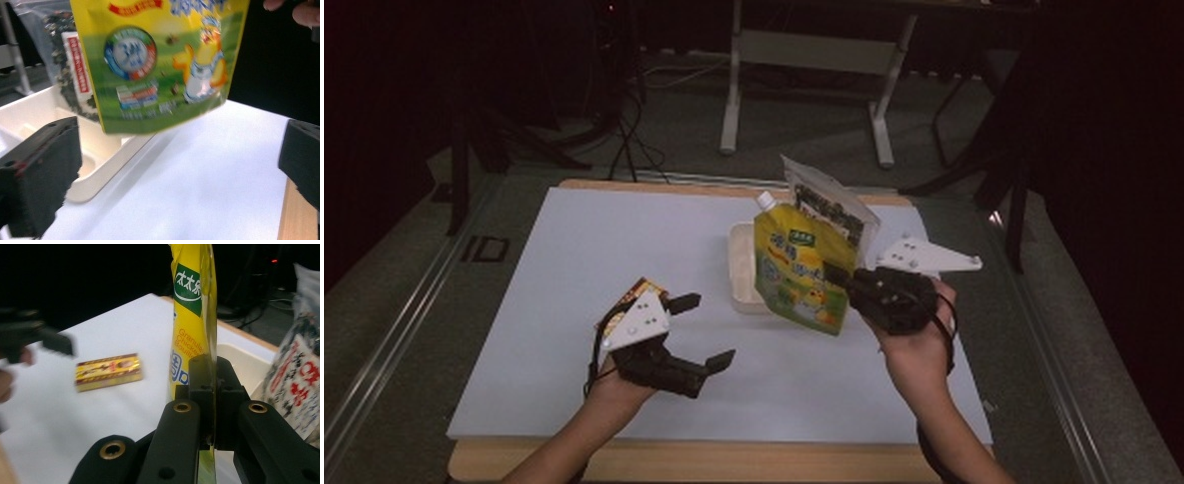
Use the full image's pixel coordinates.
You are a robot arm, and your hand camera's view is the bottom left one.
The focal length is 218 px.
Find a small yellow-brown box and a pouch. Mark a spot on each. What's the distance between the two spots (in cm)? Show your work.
Small yellow-brown box: pixel (109, 370), depth ≈ 41.9 cm
Pouch: pixel (191, 309), depth ≈ 10.5 cm
Difference in the image plane ≈ 15.4 cm
Depth difference = 41.9 − 10.5 = 31.4 cm
Total distance = √(difference in the image plane² + depth difference²) = √(15.4² + 31.4²) = 35.0 cm
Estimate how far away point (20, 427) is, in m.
0.35
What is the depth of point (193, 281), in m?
0.10
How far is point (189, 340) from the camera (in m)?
0.12
